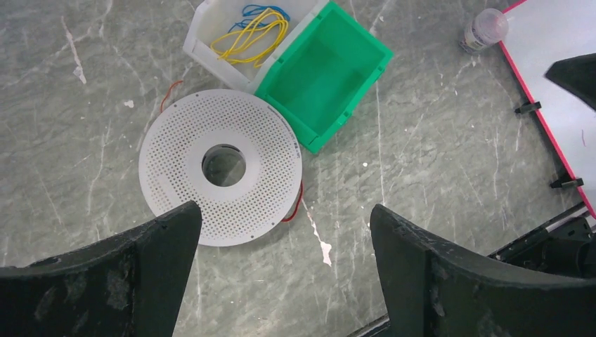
If the right side of the image is trimmed away right up to the gripper, is the white perforated spool located at (x=220, y=165) removed?
no
Turning the image 90 degrees clockwise, in which half would the white bin located at (x=200, y=35) land, top or bottom?
top
Would you disagree or agree with calling it a mistake to say the white perforated spool located at (x=220, y=165) is right of the gripper from the camera's view?
agree
